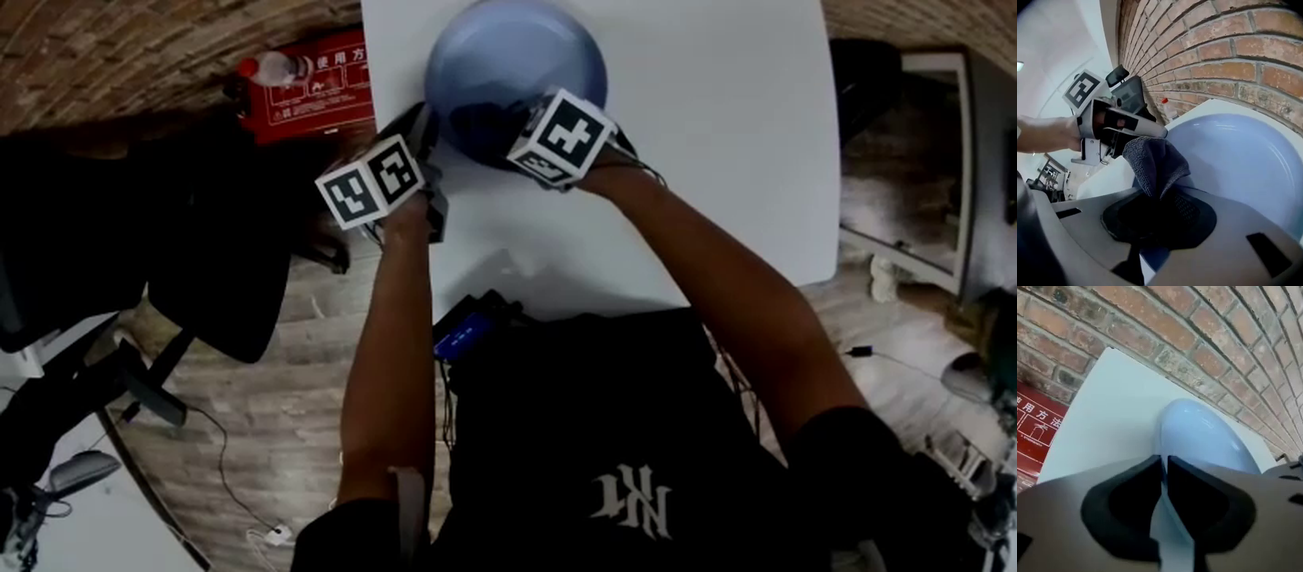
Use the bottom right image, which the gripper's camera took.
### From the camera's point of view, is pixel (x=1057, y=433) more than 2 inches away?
Yes.

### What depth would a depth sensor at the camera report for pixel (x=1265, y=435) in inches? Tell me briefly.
26.0 inches.

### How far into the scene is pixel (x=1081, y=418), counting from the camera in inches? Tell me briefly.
Estimated at 5.2 inches.

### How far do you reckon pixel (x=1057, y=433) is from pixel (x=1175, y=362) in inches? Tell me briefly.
Close to 10.6 inches.

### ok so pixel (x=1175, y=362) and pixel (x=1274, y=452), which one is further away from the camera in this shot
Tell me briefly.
Pixel (x=1274, y=452).

